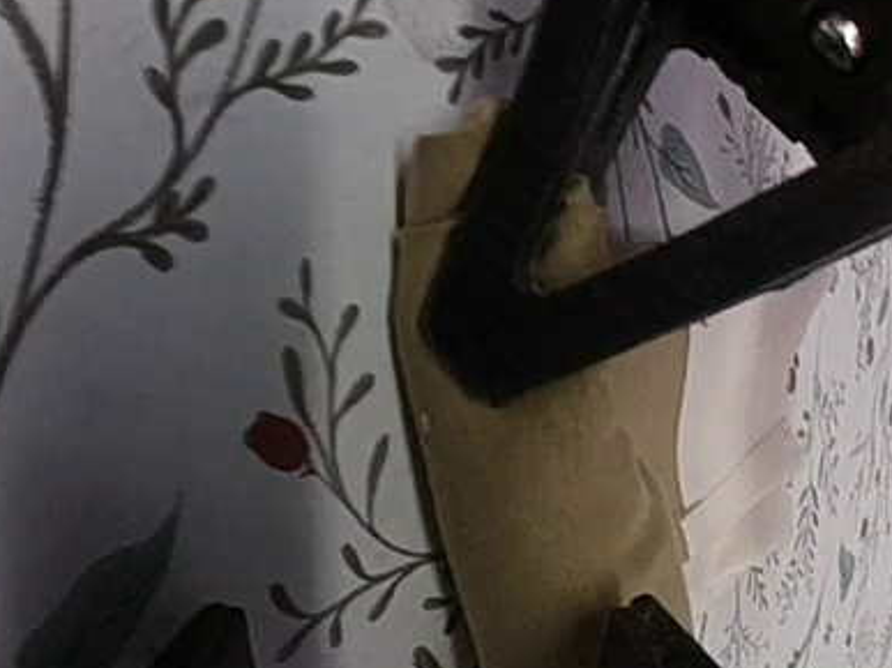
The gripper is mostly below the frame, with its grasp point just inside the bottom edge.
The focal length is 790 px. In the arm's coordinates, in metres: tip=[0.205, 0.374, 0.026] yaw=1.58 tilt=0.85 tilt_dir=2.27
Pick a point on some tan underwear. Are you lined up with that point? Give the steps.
Tan underwear: at (552, 496)
Spot straight below the gripper: (341, 597)
Gap right in the image ~ 0.018 m
Gap up in the image ~ 0.017 m
Image right, in the arm's axes = (cos(yaw), sin(yaw)) = (cos(1.58), sin(1.58)) = (-0.009, 1.000)
Image up, in the arm's axes = (-sin(yaw), cos(yaw)) = (-1.000, -0.009)
Move = gap right * image right + gap up * image up = 0.018 * (-0.009, 1.000) + 0.017 * (-1.000, -0.009) = (-0.017, 0.018) m
Goal = tip + move = (0.205, 0.374) + (-0.017, 0.018) = (0.188, 0.392) m
Length of the move = sqrt((-0.017)**2 + 0.018**2) = 0.025 m
Lined up (within 0.02 m)? 0.025 >= 0.02, so no
